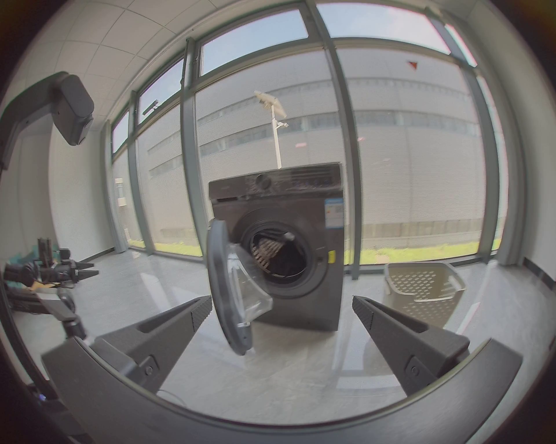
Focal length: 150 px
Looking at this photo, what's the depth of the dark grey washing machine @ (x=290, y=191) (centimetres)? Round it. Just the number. 54
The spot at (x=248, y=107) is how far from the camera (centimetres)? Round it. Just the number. 112
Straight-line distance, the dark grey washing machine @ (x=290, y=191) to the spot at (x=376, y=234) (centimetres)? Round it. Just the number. 91
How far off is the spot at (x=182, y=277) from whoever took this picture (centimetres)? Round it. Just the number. 137
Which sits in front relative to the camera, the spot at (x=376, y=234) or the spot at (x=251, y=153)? spot at (x=376, y=234)
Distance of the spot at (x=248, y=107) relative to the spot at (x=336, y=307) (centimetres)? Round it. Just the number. 159
